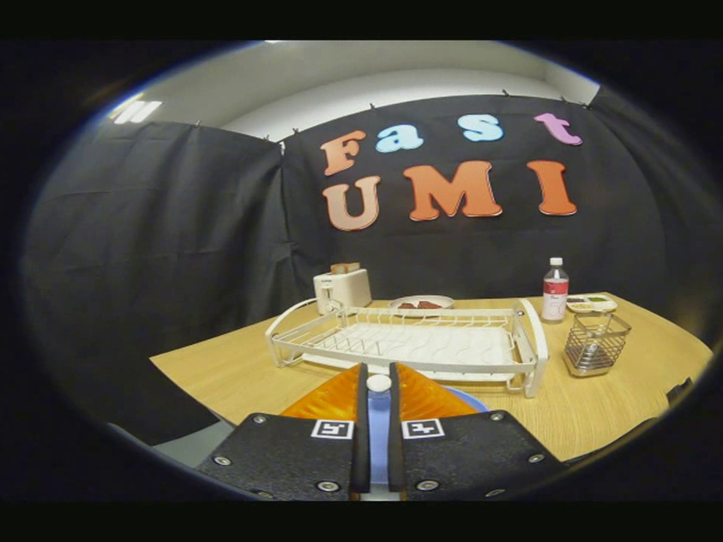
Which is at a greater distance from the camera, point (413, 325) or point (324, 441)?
point (413, 325)
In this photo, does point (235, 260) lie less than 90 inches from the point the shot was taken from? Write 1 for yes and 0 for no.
1
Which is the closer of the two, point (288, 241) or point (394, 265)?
point (394, 265)
